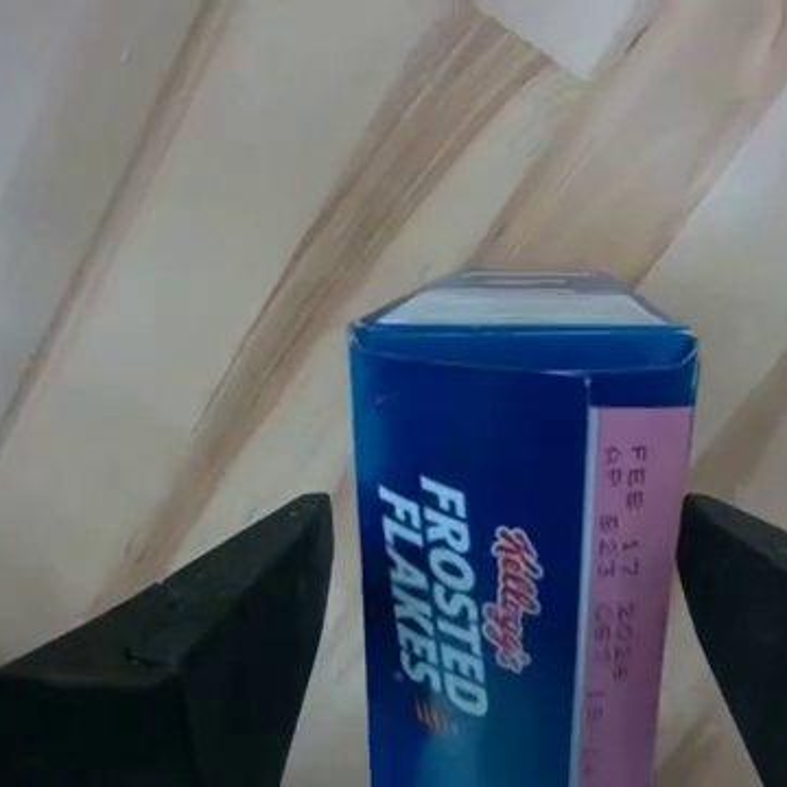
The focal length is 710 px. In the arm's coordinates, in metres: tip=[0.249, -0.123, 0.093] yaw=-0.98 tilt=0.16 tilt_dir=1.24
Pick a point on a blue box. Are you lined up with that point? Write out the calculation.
Blue box: pixel (525, 525)
Spot straight below the gripper: (506, 524)
Offset right in the image ≈ 0.003 m
Offset up in the image ≈ 0.008 m
Image right, in the arm's axes = (cos(yaw), sin(yaw)) = (cos(-0.98), sin(-0.98)) = (0.557, -0.830)
Image up, in the arm's axes = (-sin(yaw), cos(yaw)) = (0.830, 0.557)
Move = offset right × image right + offset up × image up = 0.003 × (0.557, -0.830) + 0.008 × (0.830, 0.557) = (0.008, 0.002) m
Goal = tip + move = (0.249, -0.123) + (0.008, 0.002) = (0.257, -0.121) m
Length of the move = √(0.008² + 0.002²) = 0.008 m
Lined up (within 0.02 m)? 0.008 < 0.02, so yes
